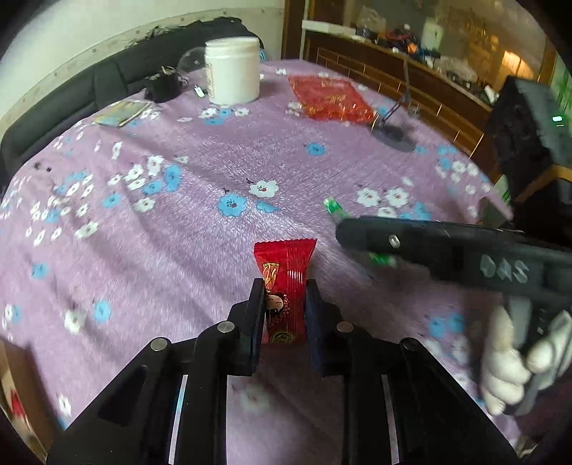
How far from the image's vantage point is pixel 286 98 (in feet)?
1.018

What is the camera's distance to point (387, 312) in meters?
0.141

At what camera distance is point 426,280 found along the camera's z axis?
0.157 meters

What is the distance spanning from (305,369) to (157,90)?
1.509 feet

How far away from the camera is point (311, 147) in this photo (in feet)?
0.782

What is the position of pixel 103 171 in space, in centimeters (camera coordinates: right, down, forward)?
(-22.7, -7.8, 20.1)

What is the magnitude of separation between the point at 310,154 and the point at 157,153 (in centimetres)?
16.7

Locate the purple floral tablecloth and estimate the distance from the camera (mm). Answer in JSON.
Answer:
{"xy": [200, 150], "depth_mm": 221}

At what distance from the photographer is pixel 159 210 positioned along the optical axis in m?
0.171

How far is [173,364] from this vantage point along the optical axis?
62mm

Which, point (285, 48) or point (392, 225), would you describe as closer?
point (392, 225)

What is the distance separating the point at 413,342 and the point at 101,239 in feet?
0.763

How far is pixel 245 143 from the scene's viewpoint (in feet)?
0.764

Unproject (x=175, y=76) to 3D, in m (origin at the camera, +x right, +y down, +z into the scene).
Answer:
(-0.200, -0.292, 0.296)

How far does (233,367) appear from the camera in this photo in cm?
6.6

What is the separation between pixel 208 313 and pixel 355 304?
10.1cm

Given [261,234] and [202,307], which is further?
[261,234]

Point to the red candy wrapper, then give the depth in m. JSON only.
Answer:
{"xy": [285, 283], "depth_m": 0.113}

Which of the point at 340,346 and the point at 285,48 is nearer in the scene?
the point at 340,346
